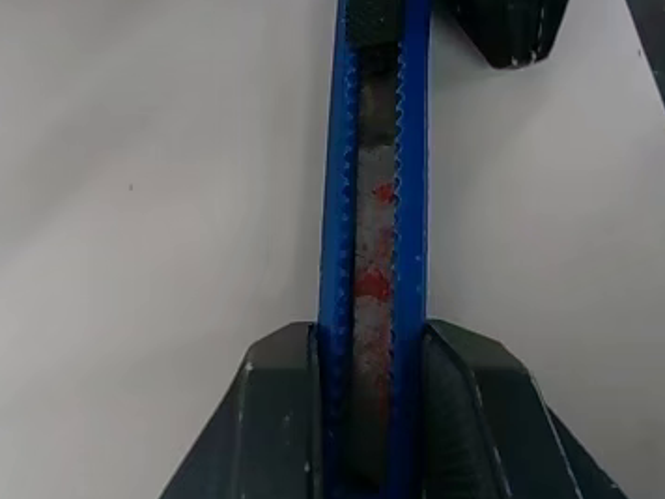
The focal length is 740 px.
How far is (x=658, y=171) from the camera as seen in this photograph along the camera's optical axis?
0.360 feet

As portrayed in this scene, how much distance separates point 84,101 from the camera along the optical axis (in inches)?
5.68

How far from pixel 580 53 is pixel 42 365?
0.329 feet

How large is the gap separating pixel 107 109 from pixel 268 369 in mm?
83

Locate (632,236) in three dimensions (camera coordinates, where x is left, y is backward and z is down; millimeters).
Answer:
(-43, -106, -2)

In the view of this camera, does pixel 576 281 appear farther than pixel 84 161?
No

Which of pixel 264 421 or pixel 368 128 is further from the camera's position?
pixel 368 128

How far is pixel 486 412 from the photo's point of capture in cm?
7.2

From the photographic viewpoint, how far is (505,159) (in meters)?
0.113

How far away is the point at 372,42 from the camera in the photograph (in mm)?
118

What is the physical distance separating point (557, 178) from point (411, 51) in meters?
0.030

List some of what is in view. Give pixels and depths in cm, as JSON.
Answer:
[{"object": "blue cutter", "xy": [376, 242], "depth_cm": 10.6}]

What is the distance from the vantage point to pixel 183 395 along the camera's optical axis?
0.358 ft

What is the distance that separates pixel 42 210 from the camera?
135mm

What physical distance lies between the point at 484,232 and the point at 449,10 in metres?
0.039

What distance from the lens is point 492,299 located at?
0.103 meters

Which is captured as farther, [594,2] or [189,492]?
[594,2]

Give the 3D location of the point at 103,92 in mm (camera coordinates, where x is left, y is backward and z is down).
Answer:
(44, -144, -30)
